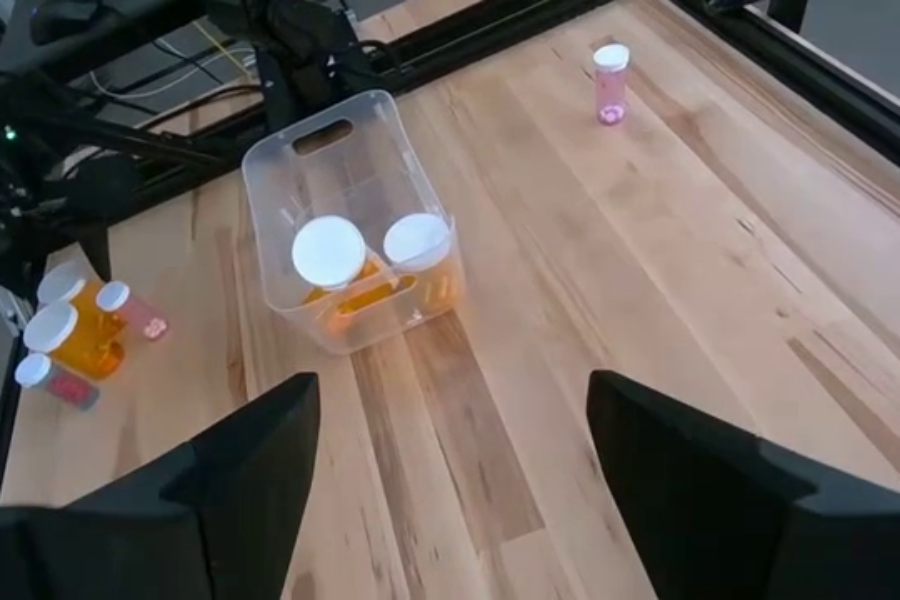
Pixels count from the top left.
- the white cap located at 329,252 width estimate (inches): 1.7
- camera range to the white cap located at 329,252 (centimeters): 32.9
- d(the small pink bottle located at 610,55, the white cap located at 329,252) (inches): 11.3
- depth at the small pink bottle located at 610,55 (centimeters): 43.2
